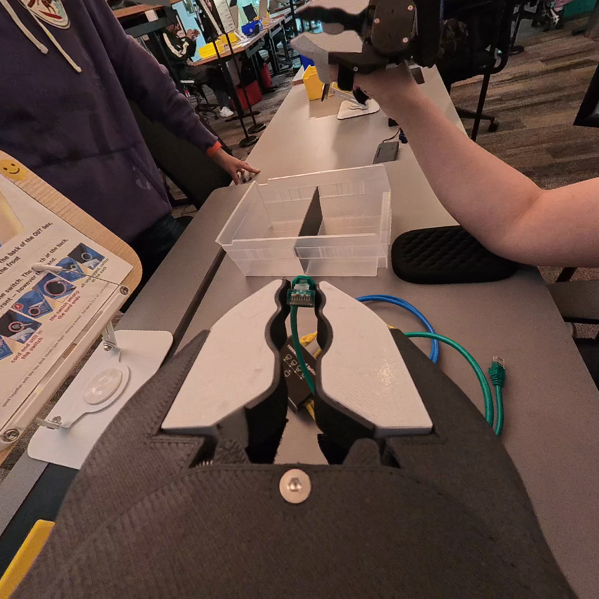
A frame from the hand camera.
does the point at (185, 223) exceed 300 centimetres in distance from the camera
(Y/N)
N

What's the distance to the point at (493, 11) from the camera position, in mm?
1420

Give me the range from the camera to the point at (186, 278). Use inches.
23.5

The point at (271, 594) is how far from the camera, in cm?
3.8

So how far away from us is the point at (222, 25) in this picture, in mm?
2655

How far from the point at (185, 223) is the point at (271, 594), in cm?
121.9

